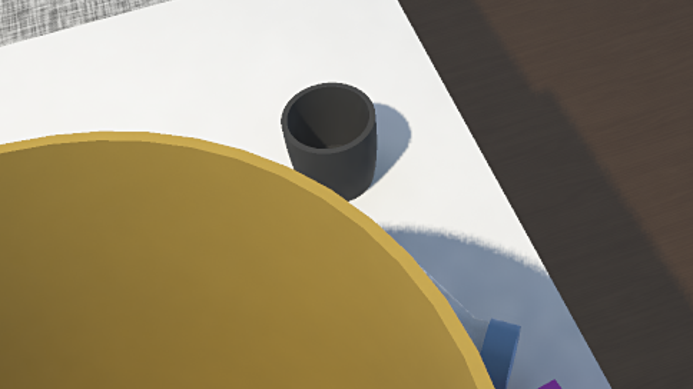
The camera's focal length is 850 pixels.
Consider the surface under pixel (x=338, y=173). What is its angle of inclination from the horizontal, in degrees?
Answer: 87
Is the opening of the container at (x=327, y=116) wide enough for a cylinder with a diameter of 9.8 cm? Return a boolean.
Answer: false
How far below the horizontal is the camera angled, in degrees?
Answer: 53
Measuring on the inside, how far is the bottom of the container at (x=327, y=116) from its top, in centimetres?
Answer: 4.7
